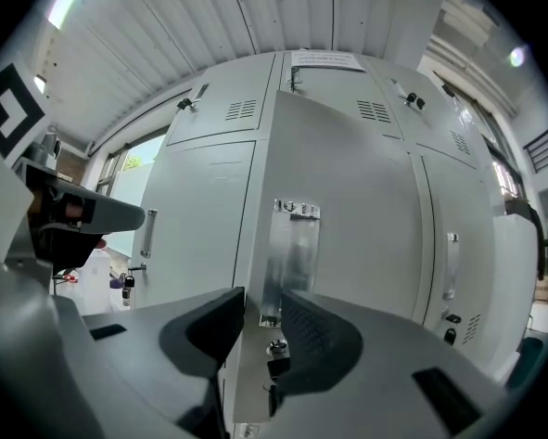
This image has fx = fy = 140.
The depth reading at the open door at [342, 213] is 132 millimeters.
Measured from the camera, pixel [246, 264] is 196 millimeters away.
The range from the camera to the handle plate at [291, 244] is 120 millimeters.
